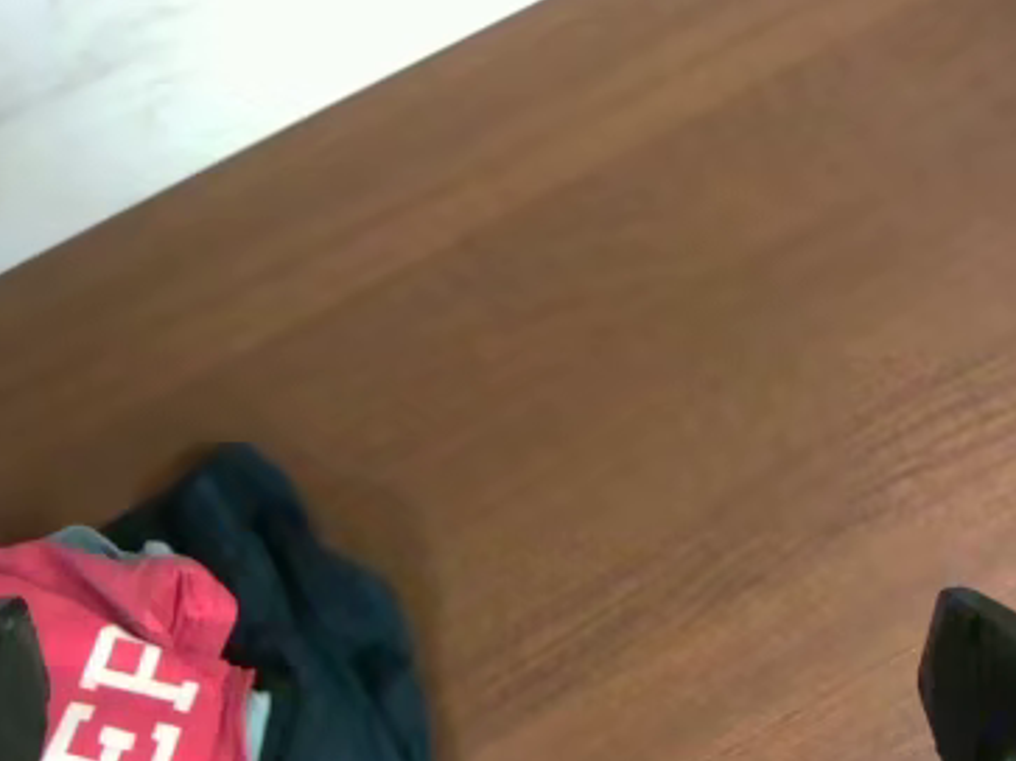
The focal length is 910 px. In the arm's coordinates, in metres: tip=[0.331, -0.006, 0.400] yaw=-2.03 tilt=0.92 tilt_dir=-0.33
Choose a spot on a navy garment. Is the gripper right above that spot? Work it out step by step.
Navy garment: pixel (323, 639)
Where the gripper would land: (620, 736)
Gap right in the picture: about -0.147 m
Gap up in the picture: about 0.043 m
Picture right, in the arm's axes = (cos(yaw), sin(yaw)) = (cos(-2.03), sin(-2.03)) = (-0.443, -0.896)
Picture up, in the arm's axes = (-sin(yaw), cos(yaw)) = (0.896, -0.443)
Move = gap right * picture right + gap up * picture up = -0.147 * (-0.443, -0.896) + 0.043 * (0.896, -0.443) = (0.104, 0.113) m
New position = tip + move = (0.331, -0.006) + (0.104, 0.113) = (0.435, 0.107) m
Distance to move = sqrt(0.104^2 + 0.113^2) = 0.154 m
Lined up (within 0.02 m)? 0.154 >= 0.02, so no
